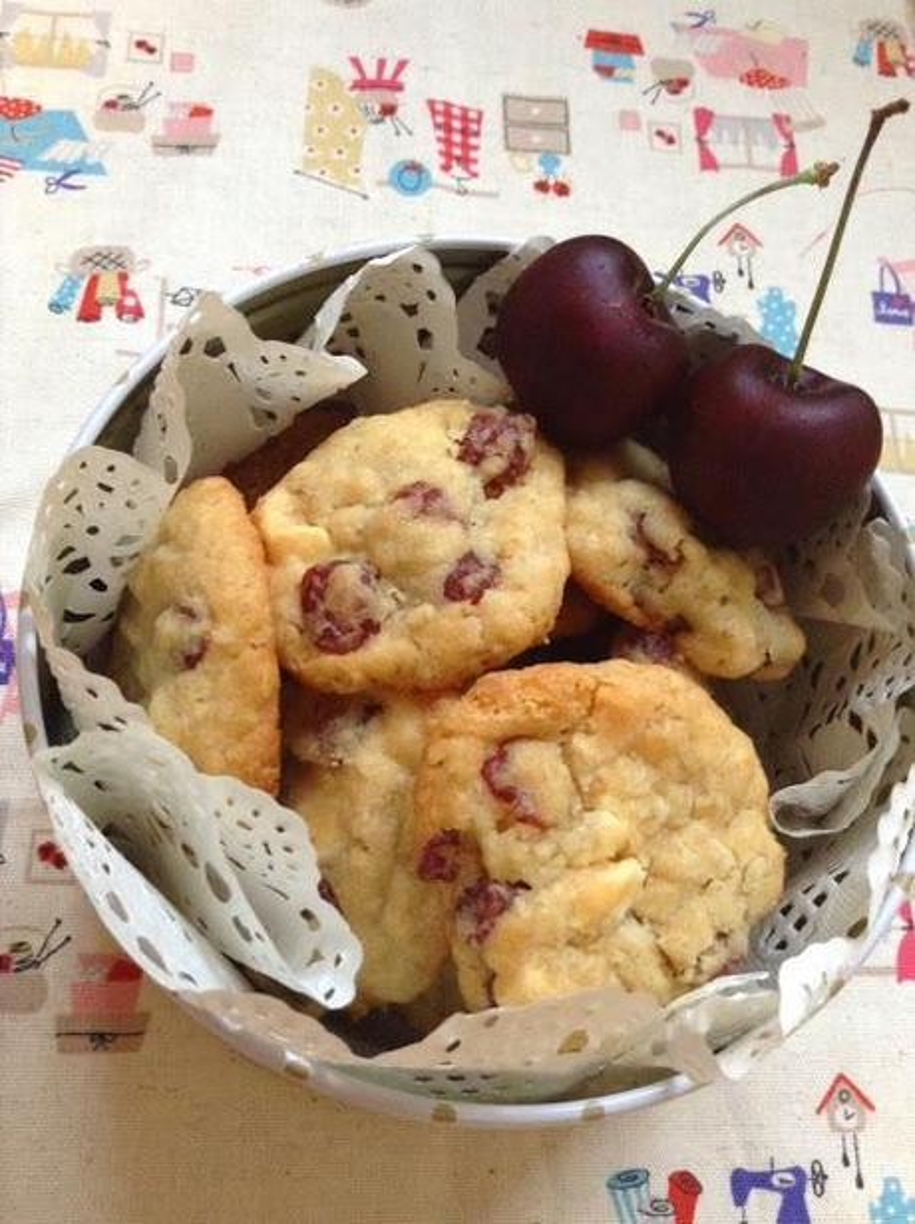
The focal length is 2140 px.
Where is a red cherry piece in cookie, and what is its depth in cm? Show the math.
Location: (341, 606)
Endpoints: (341, 562), (341, 653)
Size in the image = 653 - 562 = 91 px
Physical size ~ 1.2 cm
Distance from the camera = focal length * physical size / size in the image = 2140 * 1.2 / 91 = 28.2 cm
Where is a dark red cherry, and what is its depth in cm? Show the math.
Location: (589, 341)
Endpoints: (567, 239), (609, 444)
Size in the image = sqrt((609 - 567)**2 + (444 - 239)**2) = 209 px
Physical size ~ 2.8 cm
Distance from the camera = focal length * physical size / size in the image = 2140 * 2.8 / 209 = 28.7 cm
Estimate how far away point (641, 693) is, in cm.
27.5
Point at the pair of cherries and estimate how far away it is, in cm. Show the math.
Location: (711, 414)
Endpoints: (512, 291), (866, 478)
Size in the image = sqrt((866 - 512)**2 + (478 - 291)**2) = 400 px
Physical size ~ 5.4 cm
Distance from the camera = focal length * physical size / size in the image = 2140 * 5.4 / 400 = 28.9 cm
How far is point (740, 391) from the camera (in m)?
0.29
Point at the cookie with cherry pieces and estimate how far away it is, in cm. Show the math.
Location: (591, 830)
Endpoints: (416, 791), (782, 878)
Size in the image = sqrt((782 - 416)**2 + (878 - 791)**2) = 376 px
Physical size ~ 4.8 cm
Distance from the camera = focal length * physical size / size in the image = 2140 * 4.8 / 376 = 27.3 cm
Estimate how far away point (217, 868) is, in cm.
26.2
